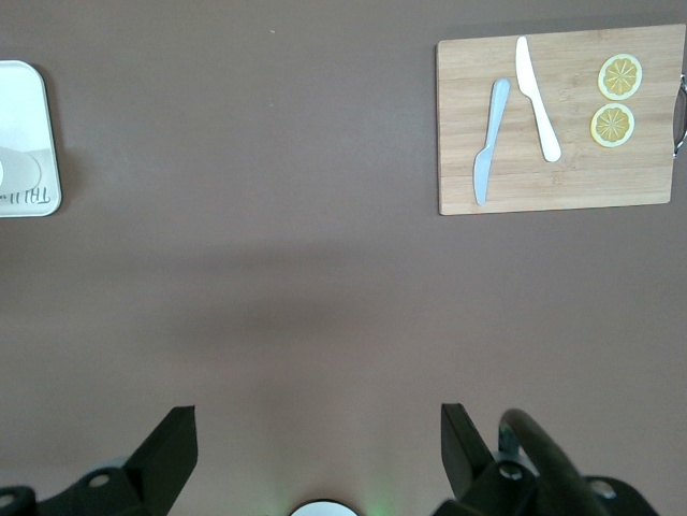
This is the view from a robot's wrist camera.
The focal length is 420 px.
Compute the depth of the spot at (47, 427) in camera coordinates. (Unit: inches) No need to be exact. 28 inches
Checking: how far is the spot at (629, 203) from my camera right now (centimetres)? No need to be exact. 60 centimetres
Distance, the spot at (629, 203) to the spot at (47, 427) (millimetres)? 997 millimetres
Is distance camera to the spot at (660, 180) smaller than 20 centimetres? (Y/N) N
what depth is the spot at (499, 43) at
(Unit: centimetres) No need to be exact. 56 centimetres
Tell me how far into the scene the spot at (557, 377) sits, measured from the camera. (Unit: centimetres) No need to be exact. 66 centimetres
